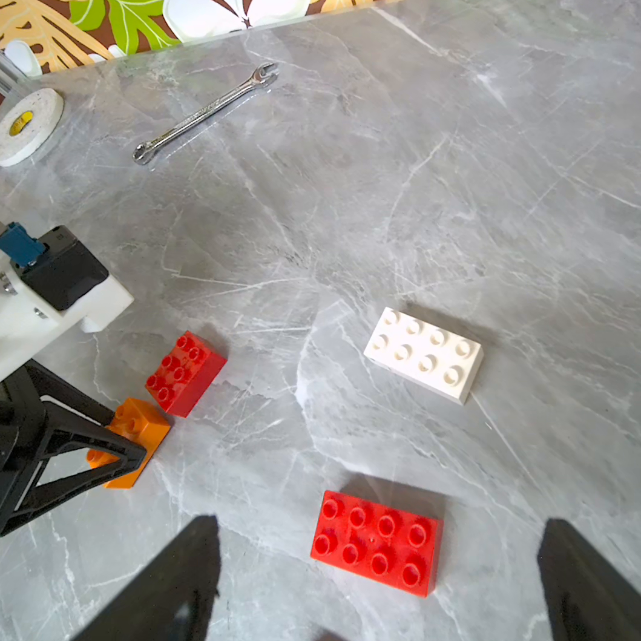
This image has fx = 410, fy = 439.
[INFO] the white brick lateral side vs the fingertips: right
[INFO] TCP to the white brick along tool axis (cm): 13.5
